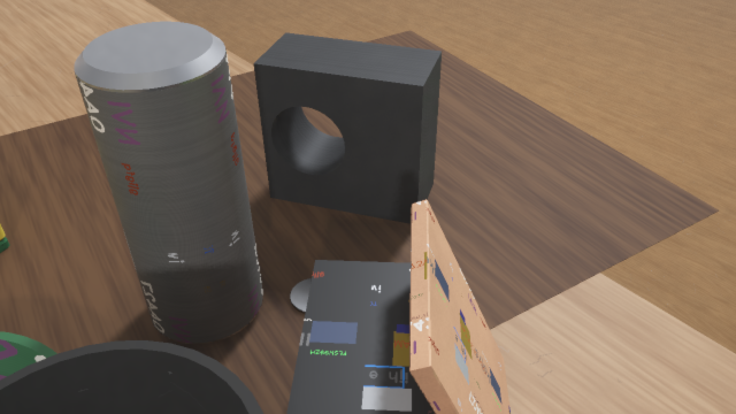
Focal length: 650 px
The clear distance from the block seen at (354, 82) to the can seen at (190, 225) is 6.4 centimetres.
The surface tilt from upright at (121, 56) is 90°.
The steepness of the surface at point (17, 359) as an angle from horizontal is 50°.
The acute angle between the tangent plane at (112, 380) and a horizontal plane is 82°.
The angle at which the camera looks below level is 38°.
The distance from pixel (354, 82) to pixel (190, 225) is 11.6 centimetres.
